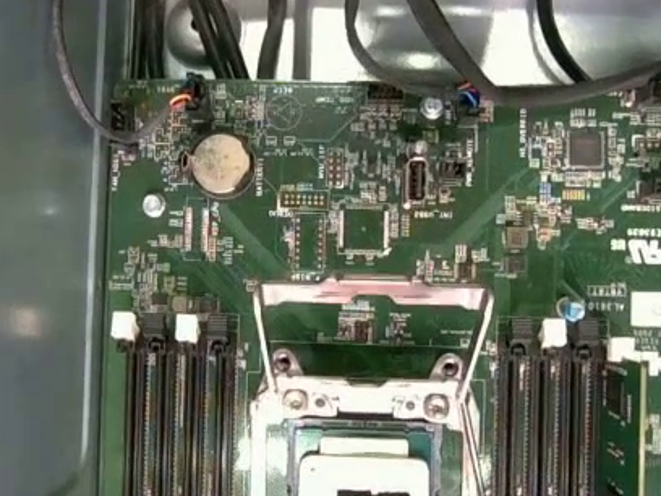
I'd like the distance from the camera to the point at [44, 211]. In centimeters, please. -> 18.4 centimeters
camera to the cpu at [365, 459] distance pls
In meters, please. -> 0.207 meters
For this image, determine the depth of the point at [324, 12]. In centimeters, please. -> 23.5 centimeters
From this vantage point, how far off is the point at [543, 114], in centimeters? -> 21.7 centimeters
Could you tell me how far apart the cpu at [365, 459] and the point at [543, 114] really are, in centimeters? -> 12.9 centimeters
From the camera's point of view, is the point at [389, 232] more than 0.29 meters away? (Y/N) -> N
